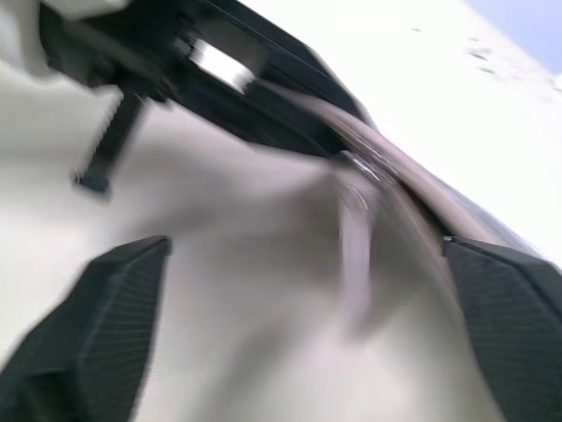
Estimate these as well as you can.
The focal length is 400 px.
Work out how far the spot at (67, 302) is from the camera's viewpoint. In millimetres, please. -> 64
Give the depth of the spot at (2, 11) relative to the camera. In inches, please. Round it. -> 4
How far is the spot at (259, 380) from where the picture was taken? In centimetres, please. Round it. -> 14
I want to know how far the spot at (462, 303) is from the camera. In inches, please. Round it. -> 4
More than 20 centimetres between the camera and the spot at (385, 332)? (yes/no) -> no
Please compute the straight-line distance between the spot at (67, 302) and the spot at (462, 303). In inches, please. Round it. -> 3
